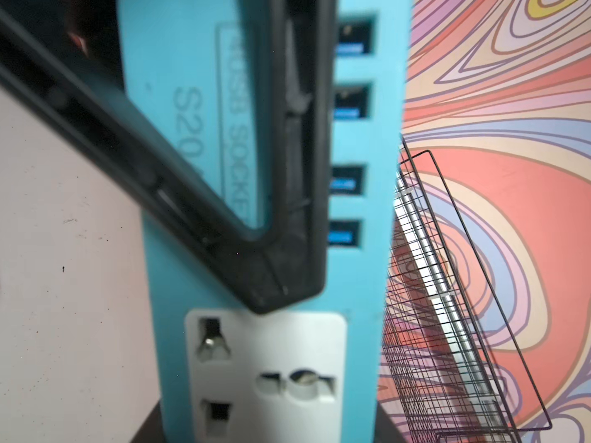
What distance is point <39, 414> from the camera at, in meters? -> 0.28 m
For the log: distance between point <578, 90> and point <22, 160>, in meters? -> 0.79 m
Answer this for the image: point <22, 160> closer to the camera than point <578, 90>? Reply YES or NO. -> YES
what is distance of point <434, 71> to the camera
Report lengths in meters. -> 0.49 m
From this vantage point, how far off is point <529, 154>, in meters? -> 0.46 m
